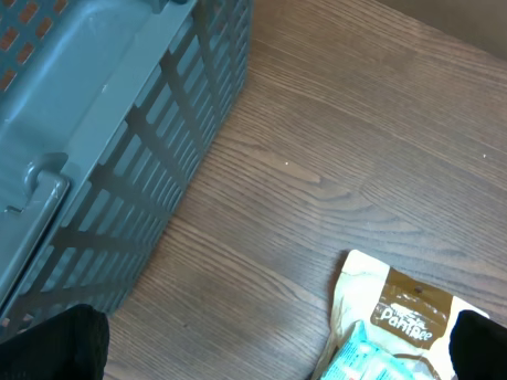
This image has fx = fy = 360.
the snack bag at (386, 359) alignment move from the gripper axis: 4.0 in right / 7.9 in down
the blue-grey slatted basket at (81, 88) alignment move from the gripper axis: 9.0 in left / 0.2 in up
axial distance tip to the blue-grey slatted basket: 14.3 in
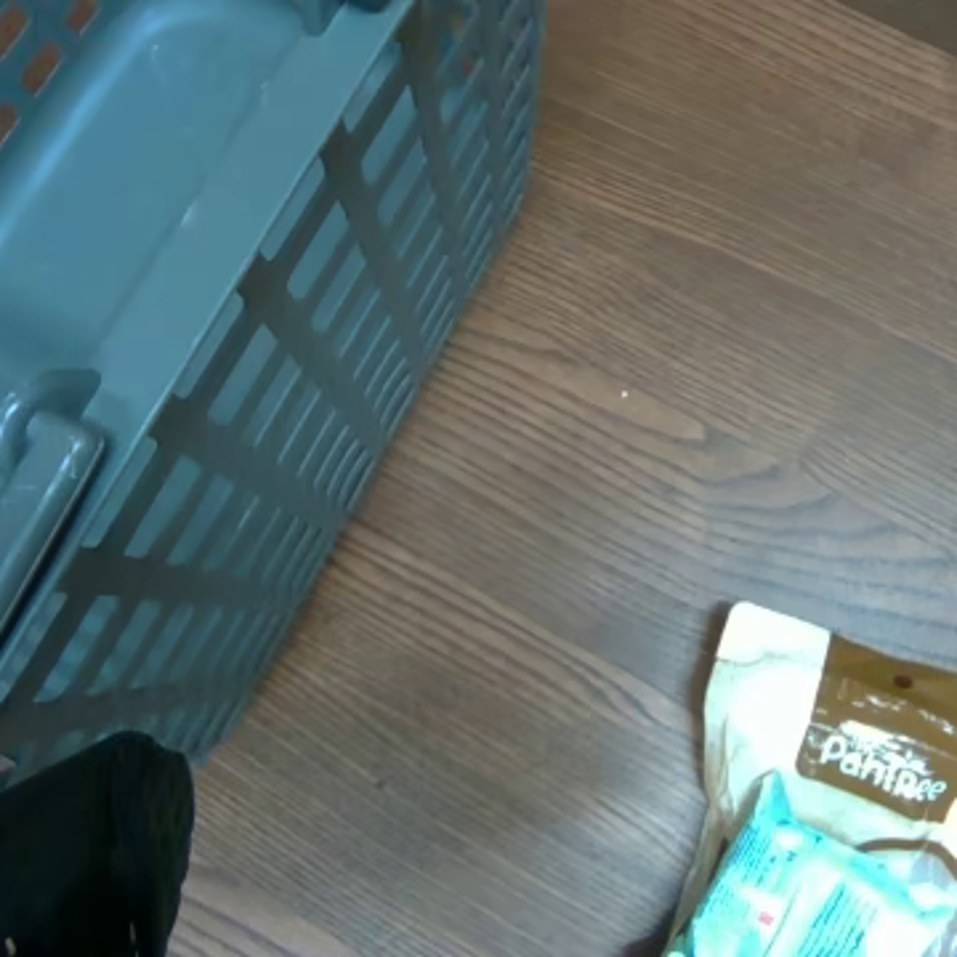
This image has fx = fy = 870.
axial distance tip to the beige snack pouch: 7.9 in
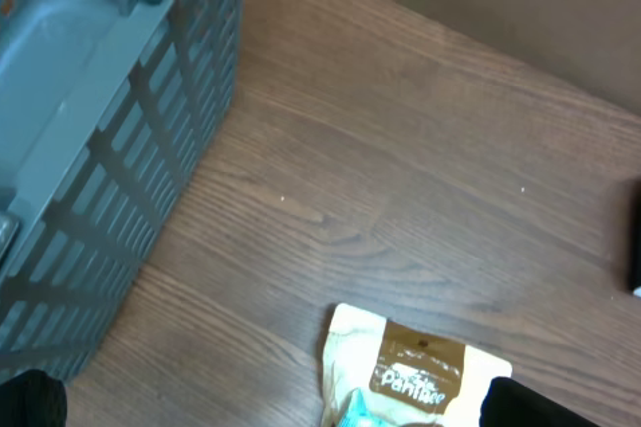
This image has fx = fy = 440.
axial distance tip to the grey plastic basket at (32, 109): 14.6 in
